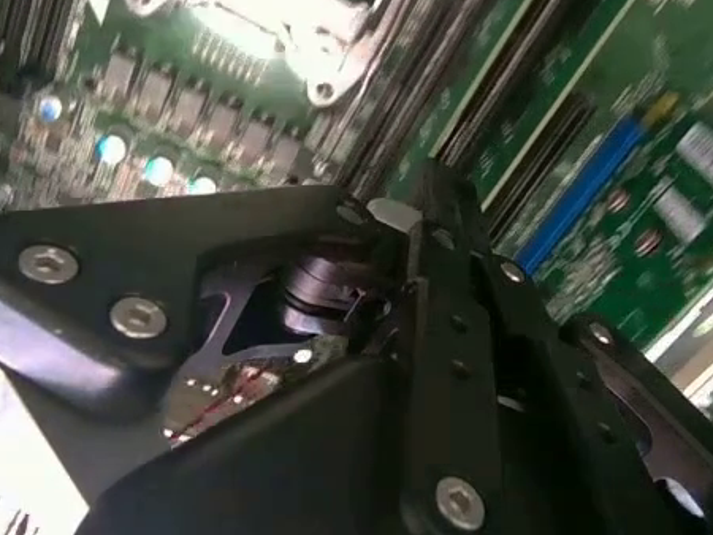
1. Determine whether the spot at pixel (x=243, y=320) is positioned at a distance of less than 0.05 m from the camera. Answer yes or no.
no
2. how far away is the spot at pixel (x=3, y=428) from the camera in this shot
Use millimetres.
~76 mm
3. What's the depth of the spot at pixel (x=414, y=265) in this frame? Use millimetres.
~114 mm
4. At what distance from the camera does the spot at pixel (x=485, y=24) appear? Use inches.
~6.7 in
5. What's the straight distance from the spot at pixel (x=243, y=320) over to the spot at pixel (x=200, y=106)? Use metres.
~0.101 m
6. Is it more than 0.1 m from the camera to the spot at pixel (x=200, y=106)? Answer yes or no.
yes
